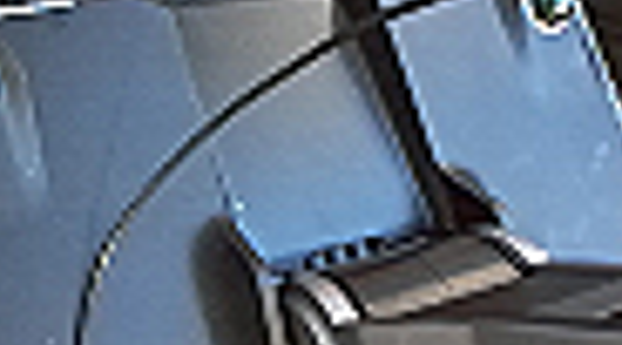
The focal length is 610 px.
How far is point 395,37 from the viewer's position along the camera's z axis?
22.04 inches

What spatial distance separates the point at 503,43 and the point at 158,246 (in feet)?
1.25

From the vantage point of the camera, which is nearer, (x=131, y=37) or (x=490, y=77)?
(x=131, y=37)

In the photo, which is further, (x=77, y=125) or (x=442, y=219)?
(x=442, y=219)

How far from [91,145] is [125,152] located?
1.00 inches

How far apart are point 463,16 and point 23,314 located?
46.0 centimetres

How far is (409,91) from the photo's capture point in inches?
21.83

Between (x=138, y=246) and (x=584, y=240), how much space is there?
40.1 centimetres

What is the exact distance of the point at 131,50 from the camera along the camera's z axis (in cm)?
46.2

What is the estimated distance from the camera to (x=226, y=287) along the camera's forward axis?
1.375 ft

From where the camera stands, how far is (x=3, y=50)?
0.43m

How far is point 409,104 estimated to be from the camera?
0.56 m

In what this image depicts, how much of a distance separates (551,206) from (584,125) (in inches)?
3.74

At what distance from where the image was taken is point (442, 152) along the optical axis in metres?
0.55

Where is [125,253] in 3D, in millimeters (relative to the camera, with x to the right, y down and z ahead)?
(-132, 57, 414)

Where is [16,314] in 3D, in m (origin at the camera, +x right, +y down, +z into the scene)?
(-0.200, 0.097, 0.384)

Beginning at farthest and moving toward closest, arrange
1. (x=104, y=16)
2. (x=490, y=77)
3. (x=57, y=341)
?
(x=490, y=77)
(x=104, y=16)
(x=57, y=341)

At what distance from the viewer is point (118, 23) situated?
1.521 feet

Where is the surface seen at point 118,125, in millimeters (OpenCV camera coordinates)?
(-145, -36, 444)

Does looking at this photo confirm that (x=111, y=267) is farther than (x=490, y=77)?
No

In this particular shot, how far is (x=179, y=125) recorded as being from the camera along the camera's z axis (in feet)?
1.50

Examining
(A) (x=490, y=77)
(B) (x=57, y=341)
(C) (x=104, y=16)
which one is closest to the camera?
(B) (x=57, y=341)

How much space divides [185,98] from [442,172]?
0.23 m
